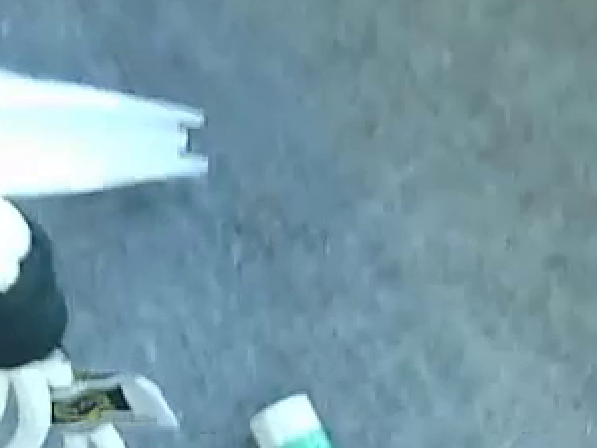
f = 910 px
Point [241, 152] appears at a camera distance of 0.32m.
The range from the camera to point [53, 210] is 0.30m.
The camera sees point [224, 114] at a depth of 0.33m.
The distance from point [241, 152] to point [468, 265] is 0.09m.
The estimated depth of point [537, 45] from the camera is 0.36m.
